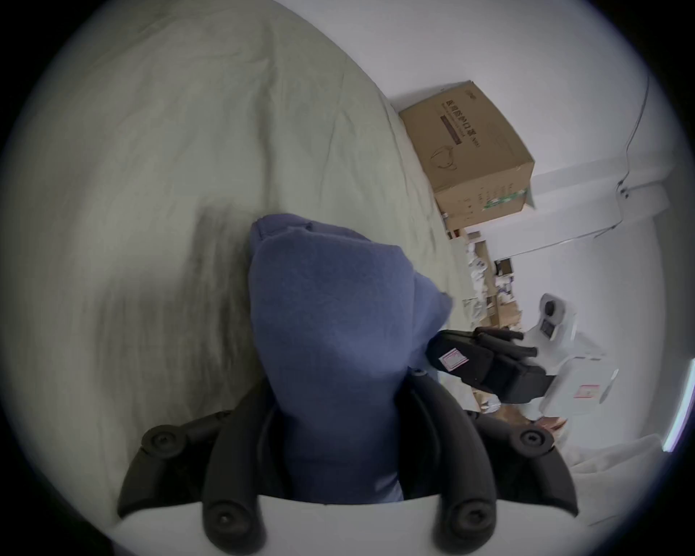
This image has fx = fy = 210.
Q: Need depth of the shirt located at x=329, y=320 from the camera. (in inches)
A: 2.7 inches
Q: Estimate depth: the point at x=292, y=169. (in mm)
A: 131 millimetres
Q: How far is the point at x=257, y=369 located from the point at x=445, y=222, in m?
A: 1.033 metres
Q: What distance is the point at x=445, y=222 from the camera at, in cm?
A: 91.6 centimetres
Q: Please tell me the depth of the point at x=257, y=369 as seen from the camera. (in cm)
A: 8.4 centimetres
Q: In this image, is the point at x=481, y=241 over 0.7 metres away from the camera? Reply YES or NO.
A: YES
